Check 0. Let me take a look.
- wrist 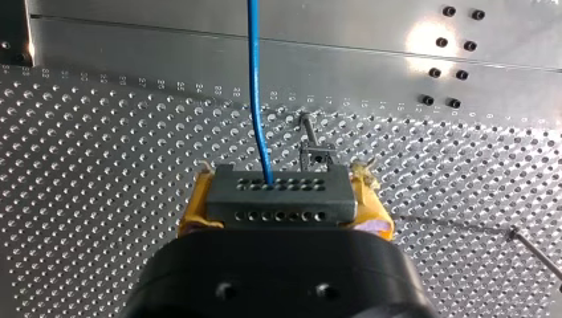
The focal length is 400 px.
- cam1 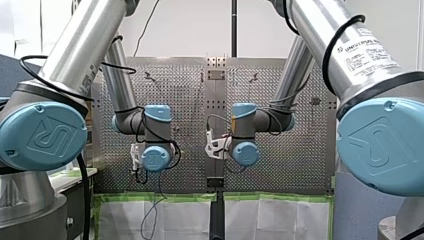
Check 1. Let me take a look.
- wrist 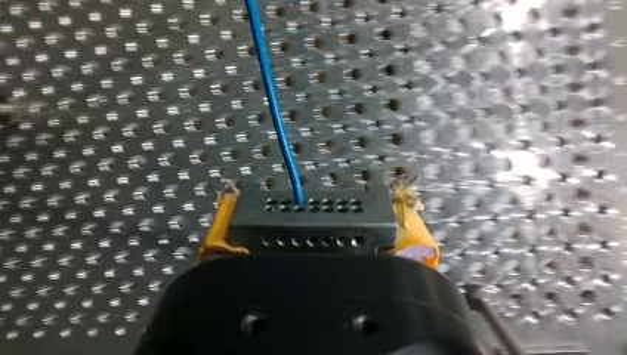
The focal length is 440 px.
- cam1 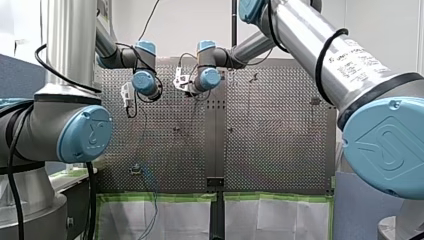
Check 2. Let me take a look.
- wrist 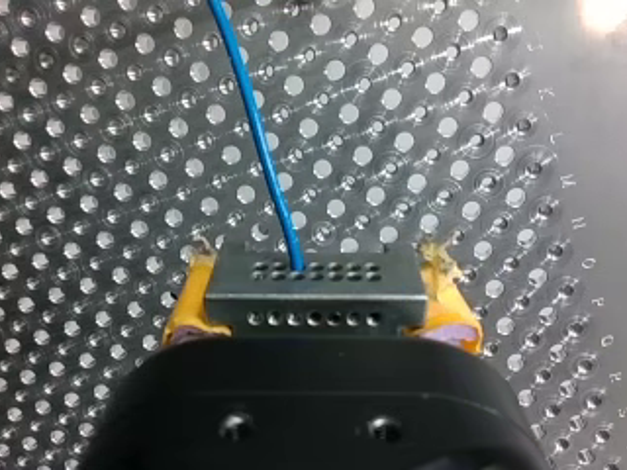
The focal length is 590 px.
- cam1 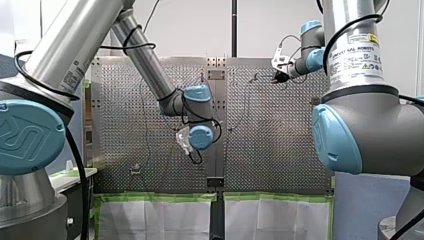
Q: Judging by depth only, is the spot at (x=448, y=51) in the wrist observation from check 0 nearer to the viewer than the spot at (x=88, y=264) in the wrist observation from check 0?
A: Yes
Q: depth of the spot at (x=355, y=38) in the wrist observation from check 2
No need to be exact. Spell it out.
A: Twenty-six centimetres
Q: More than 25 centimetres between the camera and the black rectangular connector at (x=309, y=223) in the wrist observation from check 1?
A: No
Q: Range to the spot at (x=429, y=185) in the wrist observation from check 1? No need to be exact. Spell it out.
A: Twenty-six centimetres
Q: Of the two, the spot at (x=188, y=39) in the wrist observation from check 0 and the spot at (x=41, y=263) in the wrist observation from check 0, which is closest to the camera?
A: The spot at (x=188, y=39) in the wrist observation from check 0
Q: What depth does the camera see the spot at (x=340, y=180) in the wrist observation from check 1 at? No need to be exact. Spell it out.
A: Twenty-seven centimetres
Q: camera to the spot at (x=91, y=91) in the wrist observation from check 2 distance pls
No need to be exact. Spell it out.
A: Twenty-nine centimetres
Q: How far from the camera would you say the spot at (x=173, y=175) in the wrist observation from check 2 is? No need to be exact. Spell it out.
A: Twenty-nine centimetres
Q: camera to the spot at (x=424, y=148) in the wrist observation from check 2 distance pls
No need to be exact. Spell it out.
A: Twenty-seven centimetres
